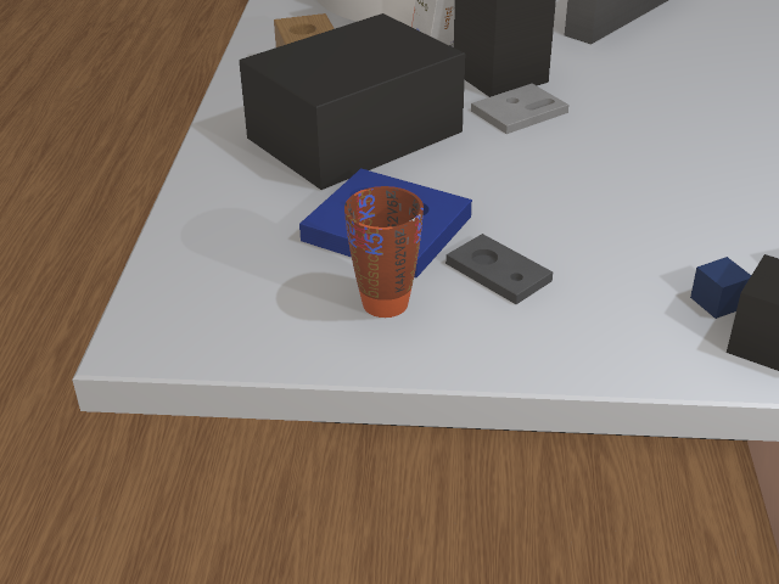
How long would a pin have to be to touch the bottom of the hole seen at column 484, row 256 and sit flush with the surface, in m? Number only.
0.005
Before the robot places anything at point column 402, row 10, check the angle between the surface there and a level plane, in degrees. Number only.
87
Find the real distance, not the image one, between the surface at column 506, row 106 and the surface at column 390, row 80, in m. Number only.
0.138
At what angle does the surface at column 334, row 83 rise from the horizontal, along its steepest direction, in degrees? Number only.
0
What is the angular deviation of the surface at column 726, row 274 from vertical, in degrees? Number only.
90
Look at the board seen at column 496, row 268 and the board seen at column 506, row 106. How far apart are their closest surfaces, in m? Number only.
0.158
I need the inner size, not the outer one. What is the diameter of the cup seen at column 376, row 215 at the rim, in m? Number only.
0.044
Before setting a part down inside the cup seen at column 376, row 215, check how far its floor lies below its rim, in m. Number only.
0.072
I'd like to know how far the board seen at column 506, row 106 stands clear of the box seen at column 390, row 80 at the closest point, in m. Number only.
0.028
